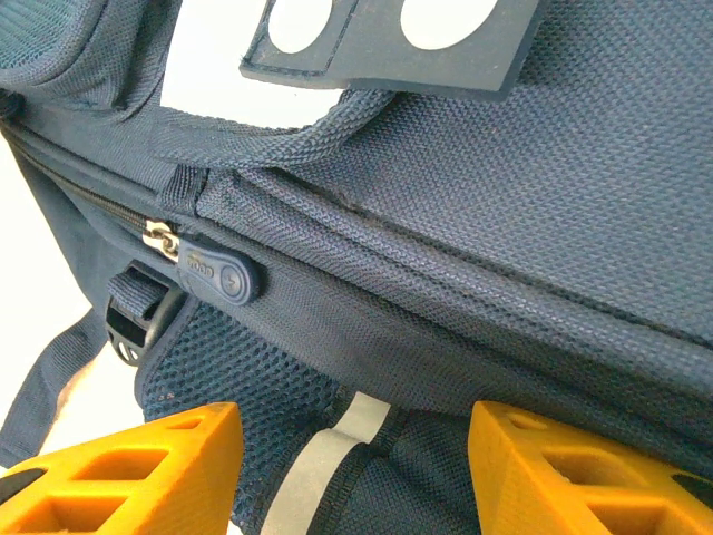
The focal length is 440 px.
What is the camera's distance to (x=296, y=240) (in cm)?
8.8

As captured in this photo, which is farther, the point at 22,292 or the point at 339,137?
the point at 22,292

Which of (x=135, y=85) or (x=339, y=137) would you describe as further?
(x=135, y=85)

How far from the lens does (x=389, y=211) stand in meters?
0.08

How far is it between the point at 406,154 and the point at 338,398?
0.07 m

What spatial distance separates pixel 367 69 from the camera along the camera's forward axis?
0.222ft

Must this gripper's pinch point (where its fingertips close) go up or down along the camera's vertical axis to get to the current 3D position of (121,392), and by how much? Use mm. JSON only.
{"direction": "down", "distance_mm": 33}

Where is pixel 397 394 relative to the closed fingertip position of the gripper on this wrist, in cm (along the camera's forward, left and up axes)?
(0.9, -0.9, 0.4)

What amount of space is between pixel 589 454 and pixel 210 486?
0.211ft

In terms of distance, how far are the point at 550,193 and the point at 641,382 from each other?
31 millimetres

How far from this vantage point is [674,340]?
58 millimetres

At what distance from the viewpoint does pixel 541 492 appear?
0.199ft

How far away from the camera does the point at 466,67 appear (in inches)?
2.24

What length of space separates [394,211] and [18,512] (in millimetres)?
69

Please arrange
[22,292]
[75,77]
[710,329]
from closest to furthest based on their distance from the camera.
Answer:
[710,329]
[75,77]
[22,292]

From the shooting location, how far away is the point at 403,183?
0.08 metres

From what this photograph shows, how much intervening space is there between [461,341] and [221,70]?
75 millimetres

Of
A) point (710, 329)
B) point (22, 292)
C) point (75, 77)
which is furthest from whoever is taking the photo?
point (22, 292)

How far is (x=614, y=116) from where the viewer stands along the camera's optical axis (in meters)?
0.06

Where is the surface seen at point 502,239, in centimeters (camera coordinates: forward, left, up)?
(7.0, -2.4, 0.4)

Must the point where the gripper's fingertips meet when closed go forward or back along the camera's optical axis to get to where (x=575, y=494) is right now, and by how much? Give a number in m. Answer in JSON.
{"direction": "back", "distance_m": 0.035}

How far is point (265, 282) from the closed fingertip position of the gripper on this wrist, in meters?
0.04

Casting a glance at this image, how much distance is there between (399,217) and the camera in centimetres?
7.9

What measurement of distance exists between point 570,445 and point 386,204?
2.03 inches

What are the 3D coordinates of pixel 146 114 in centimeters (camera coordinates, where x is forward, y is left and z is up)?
(11.6, 5.5, 4.0)

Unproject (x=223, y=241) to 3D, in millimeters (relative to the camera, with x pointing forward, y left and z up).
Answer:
(108, 32, 6)

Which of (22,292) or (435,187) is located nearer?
(435,187)
